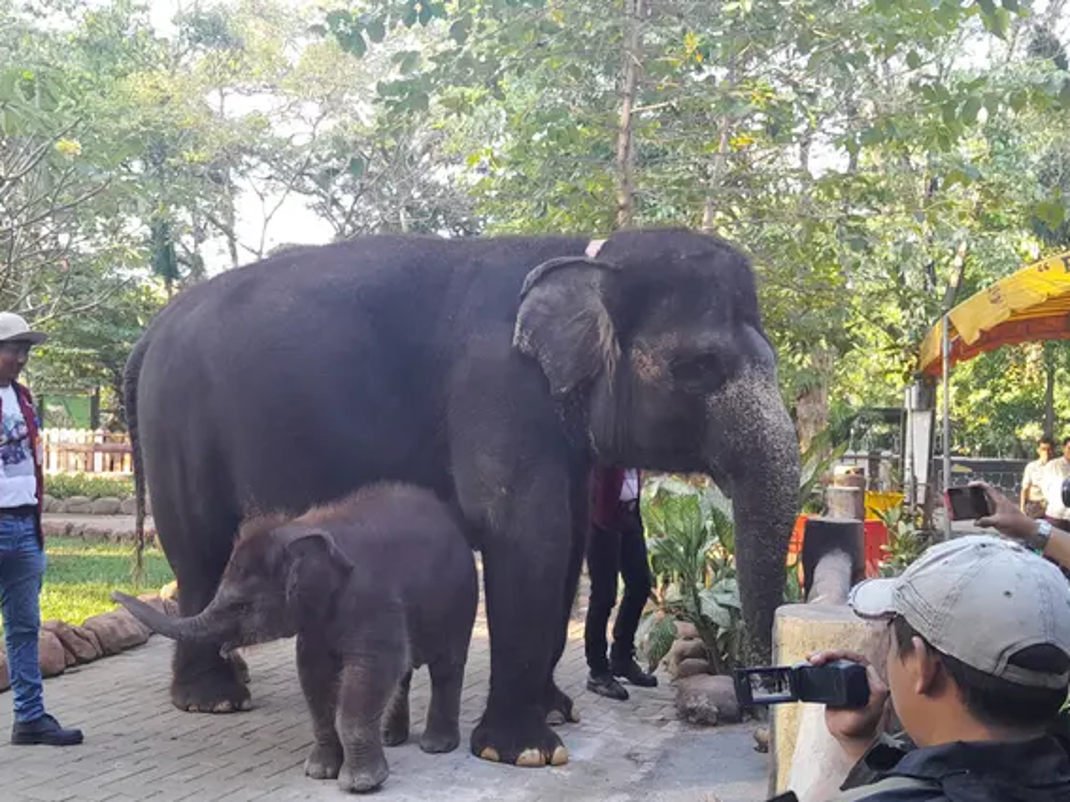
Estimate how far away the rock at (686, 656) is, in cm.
697.7
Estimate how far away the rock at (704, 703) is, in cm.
600.4
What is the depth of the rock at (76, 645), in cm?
720.7
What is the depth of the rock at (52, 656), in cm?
689.1
